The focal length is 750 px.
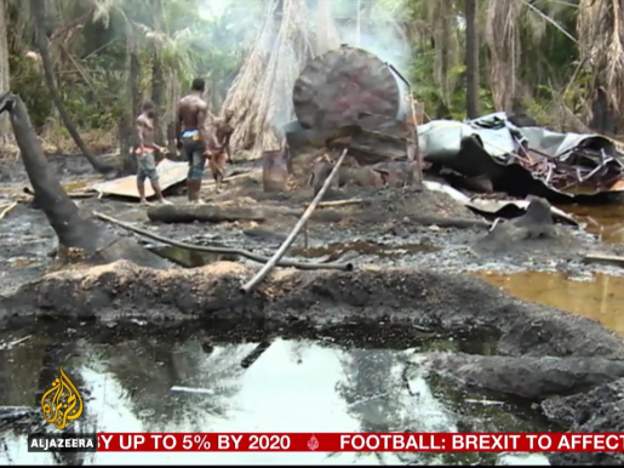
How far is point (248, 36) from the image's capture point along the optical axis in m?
17.4

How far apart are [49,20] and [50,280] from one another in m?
13.1

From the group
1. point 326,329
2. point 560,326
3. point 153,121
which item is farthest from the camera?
point 153,121

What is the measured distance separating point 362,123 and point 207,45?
412 inches

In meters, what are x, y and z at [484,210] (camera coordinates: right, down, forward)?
(2.10, -0.29, 9.13)

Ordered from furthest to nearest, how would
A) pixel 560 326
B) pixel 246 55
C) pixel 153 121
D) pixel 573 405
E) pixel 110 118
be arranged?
pixel 110 118 > pixel 246 55 > pixel 153 121 > pixel 560 326 > pixel 573 405

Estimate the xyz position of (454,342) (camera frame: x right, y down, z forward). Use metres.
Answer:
(0.89, 0.68, 4.67)

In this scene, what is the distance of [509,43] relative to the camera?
1492 cm

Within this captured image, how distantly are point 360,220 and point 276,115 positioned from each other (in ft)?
20.4

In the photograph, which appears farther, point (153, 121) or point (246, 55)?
point (246, 55)

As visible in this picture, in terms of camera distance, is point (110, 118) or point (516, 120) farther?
point (110, 118)

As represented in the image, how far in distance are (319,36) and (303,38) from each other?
0.36 metres

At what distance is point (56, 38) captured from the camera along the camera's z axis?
56.7ft

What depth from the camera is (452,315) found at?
16.6 feet

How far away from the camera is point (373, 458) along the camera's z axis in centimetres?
303

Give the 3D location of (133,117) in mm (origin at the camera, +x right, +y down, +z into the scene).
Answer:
(-3511, -2305, 14850)

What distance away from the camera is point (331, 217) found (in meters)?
9.22

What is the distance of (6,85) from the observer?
13974 millimetres

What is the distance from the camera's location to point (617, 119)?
11.5 m

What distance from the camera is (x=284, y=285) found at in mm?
5409

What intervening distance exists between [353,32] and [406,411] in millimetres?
16601

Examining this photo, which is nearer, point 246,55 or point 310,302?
point 310,302

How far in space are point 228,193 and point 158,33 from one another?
499 centimetres
